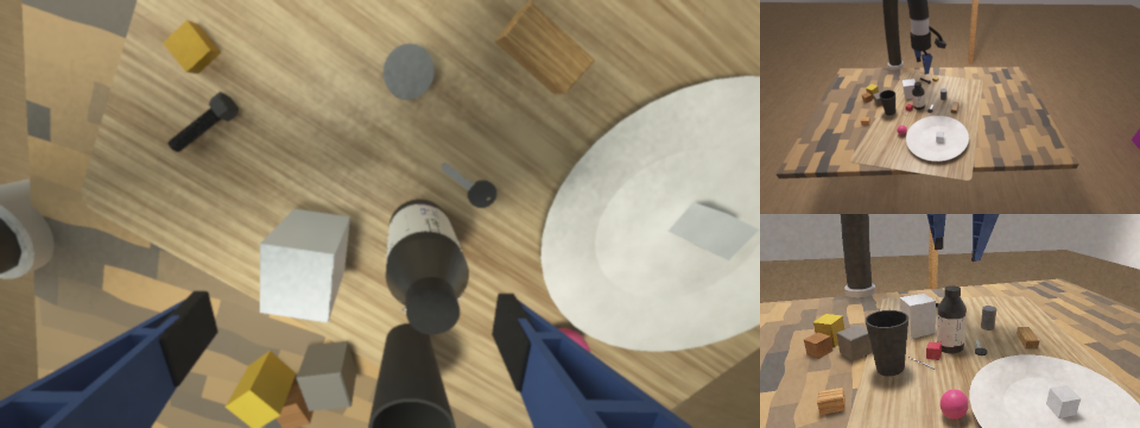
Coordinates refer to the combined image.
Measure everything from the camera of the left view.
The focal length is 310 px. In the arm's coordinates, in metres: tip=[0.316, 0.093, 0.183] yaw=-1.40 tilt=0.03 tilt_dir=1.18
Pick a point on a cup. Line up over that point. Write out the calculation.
Cup: at (410, 383)
Where the gripper would land: (379, 187)
Offset right in the image ~ 0.027 m
Offset up in the image ~ -0.138 m
Image right, in the arm's axes = (cos(yaw), sin(yaw)) = (cos(-1.40), sin(-1.40)) = (0.170, -0.985)
Image up, in the arm's axes = (-sin(yaw), cos(yaw)) = (0.985, 0.170)
Move = offset right * image right + offset up * image up = 0.027 * (0.170, -0.985) + (-0.138) * (0.985, 0.170) = (-0.131, -0.050) m
New position = tip + move = (0.316, 0.093) + (-0.131, -0.050) = (0.185, 0.043) m
Distance to move = sqrt((-0.131)**2 + (-0.050)**2) = 0.140 m
Lined up already (within 0.02 m)? 0.140 >= 0.02, so no
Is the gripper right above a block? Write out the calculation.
Block: at (303, 265)
Where the gripper would land: (379, 187)
Offset right in the image ~ -0.051 m
Offset up in the image ~ -0.036 m
Image right, in the arm's axes = (cos(yaw), sin(yaw)) = (cos(-1.40), sin(-1.40)) = (0.170, -0.985)
Image up, in the arm's axes = (-sin(yaw), cos(yaw)) = (0.985, 0.170)
Move = offset right * image right + offset up * image up = -0.051 * (0.170, -0.985) + (-0.036) * (0.985, 0.170) = (-0.044, 0.044) m
New position = tip + move = (0.316, 0.093) + (-0.044, 0.044) = (0.272, 0.137) m
Distance to move = sqrt((-0.044)**2 + 0.044**2) = 0.062 m
Lined up (within 0.02 m)? 0.062 >= 0.02, so no
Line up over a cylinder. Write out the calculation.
Cylinder: at (409, 71)
Where the gripper would land: (379, 187)
Offset right in the image ~ 0.023 m
Offset up in the image ~ 0.090 m
Image right, in the arm's axes = (cos(yaw), sin(yaw)) = (cos(-1.40), sin(-1.40)) = (0.170, -0.985)
Image up, in the arm's axes = (-sin(yaw), cos(yaw)) = (0.985, 0.170)
Move = offset right * image right + offset up * image up = 0.023 * (0.170, -0.985) + 0.090 * (0.985, 0.170) = (0.093, -0.007) m
New position = tip + move = (0.316, 0.093) + (0.093, -0.007) = (0.409, 0.086) m
Distance to move = sqrt(0.093**2 + (-0.007)**2) = 0.093 m
Lined up already (within 0.02 m)? 0.093 >= 0.02, so no
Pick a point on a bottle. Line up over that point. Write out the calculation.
Bottle: at (425, 266)
Where the gripper would land: (379, 187)
Offset right in the image ~ 0.033 m
Offset up in the image ~ -0.021 m
Image right, in the arm's axes = (cos(yaw), sin(yaw)) = (cos(-1.40), sin(-1.40)) = (0.170, -0.985)
Image up, in the arm's axes = (-sin(yaw), cos(yaw)) = (0.985, 0.170)
Move = offset right * image right + offset up * image up = 0.033 * (0.170, -0.985) + (-0.021) * (0.985, 0.170) = (-0.015, -0.036) m
New position = tip + move = (0.316, 0.093) + (-0.015, -0.036) = (0.301, 0.057) m
Distance to move = sqrt((-0.015)**2 + (-0.036)**2) = 0.039 m
Lined up already (within 0.02 m)? 0.039 >= 0.02, so no
